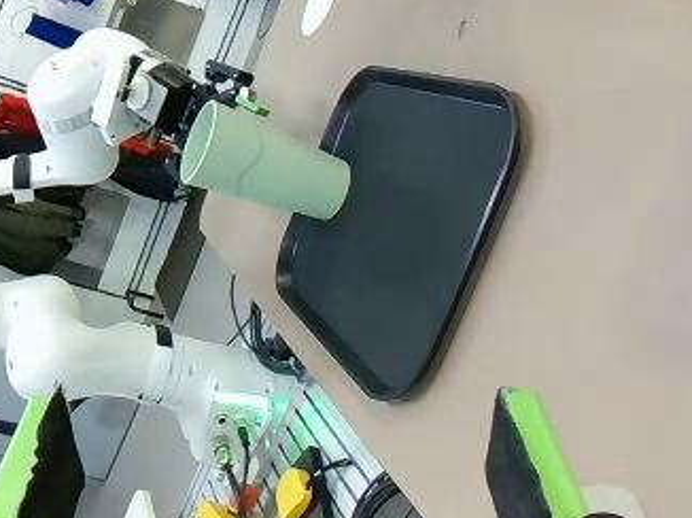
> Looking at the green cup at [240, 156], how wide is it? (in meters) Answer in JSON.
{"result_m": 0.077}
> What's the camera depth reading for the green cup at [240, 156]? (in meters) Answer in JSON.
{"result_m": 0.723}
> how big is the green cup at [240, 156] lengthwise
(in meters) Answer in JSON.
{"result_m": 0.167}
